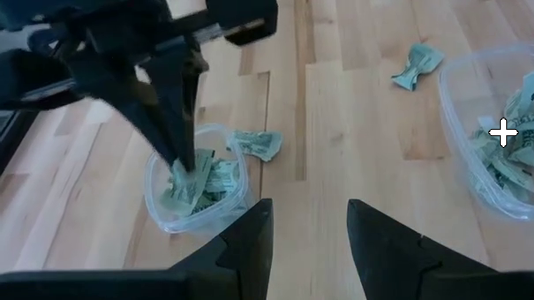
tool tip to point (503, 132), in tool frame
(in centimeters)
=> 15.5 cm to the right, 0.3 cm up and 11.3 cm forward
